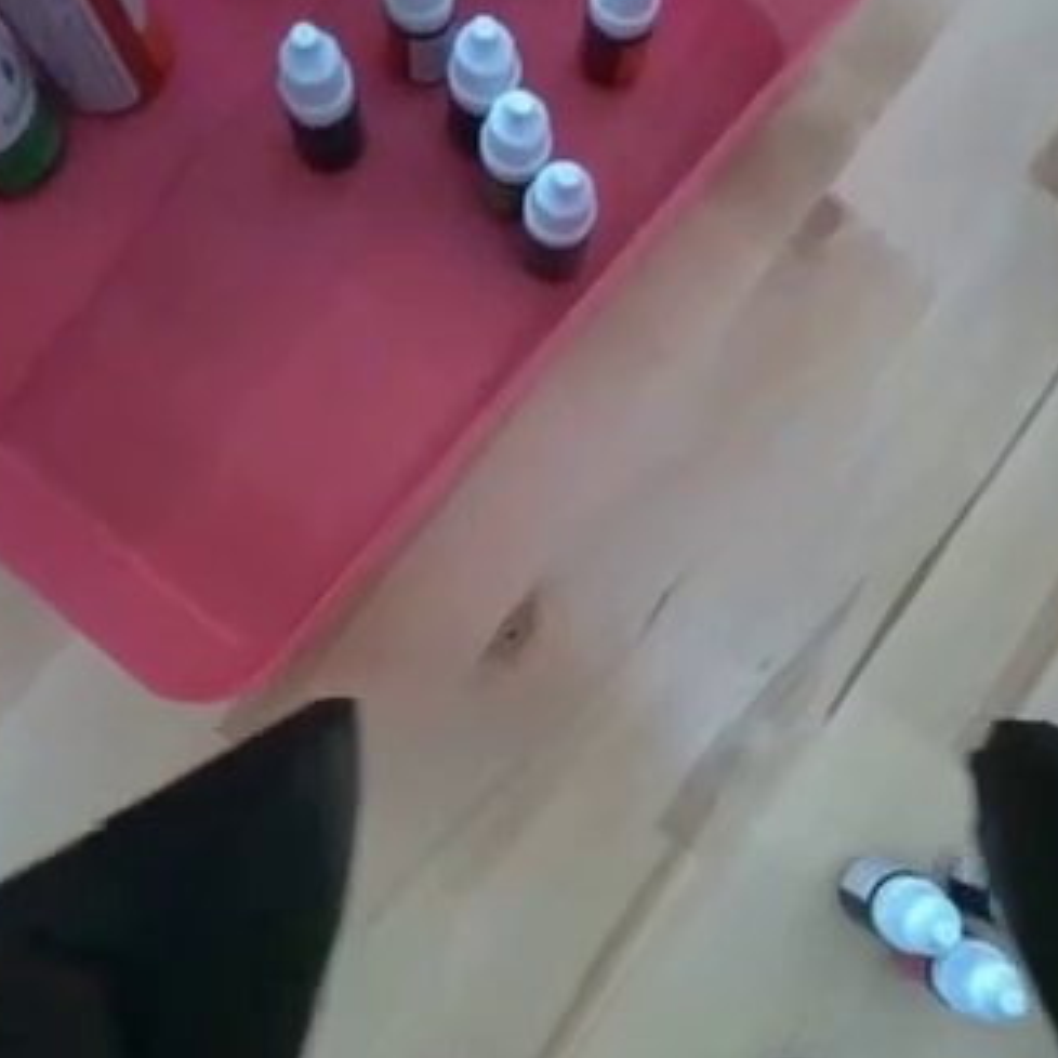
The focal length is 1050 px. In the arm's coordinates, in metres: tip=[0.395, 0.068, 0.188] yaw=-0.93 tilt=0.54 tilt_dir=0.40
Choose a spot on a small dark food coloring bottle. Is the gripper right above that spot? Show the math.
Small dark food coloring bottle: at (319, 92)
Going straight down, the gripper lands at: (534, 755)
Error right in the picture ~ -0.056 m
Error up in the picture ~ 0.157 m
Picture right, in the arm's axes = (cos(yaw), sin(yaw)) = (cos(-0.93), sin(-0.93)) = (0.598, -0.802)
Picture up, in the arm's axes = (-sin(yaw), cos(yaw)) = (0.802, 0.598)
Move = error right * picture right + error up * picture up = -0.056 * (0.598, -0.802) + 0.157 * (0.802, 0.598) = (0.092, 0.139) m
Target = tip + move = (0.395, 0.068) + (0.092, 0.139) = (0.487, 0.207) m
Length of the move = sqrt(0.092**2 + 0.139**2) = 0.167 m
Lined up (within 0.02 m)? 0.167 >= 0.02, so no
